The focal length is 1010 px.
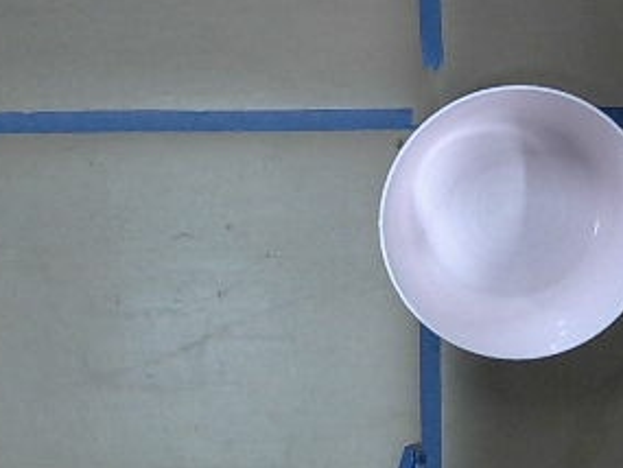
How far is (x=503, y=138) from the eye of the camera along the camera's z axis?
0.458m

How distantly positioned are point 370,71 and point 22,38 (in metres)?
0.160

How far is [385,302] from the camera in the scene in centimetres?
48.4

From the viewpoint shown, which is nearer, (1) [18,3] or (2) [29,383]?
(1) [18,3]

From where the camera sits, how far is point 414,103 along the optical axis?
465 mm

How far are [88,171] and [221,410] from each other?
13.1cm

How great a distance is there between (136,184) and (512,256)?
18.0 cm

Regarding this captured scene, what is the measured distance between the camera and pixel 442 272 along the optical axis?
0.469m

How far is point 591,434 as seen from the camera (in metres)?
0.485

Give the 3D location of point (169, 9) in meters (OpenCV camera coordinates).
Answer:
(-0.064, -0.103, 0.469)

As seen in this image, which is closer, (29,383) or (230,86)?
(230,86)

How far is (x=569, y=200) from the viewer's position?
0.459 metres

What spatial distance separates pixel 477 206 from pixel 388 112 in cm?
6.1

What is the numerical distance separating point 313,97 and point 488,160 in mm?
86

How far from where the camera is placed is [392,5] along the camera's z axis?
18.00 inches

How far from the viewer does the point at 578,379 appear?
0.481 m

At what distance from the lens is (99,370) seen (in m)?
0.506

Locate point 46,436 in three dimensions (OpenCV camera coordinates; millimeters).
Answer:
(-127, 98, 516)

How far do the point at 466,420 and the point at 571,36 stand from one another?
19.1cm

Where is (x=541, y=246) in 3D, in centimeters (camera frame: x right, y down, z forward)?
(10.7, 0.6, 46.6)
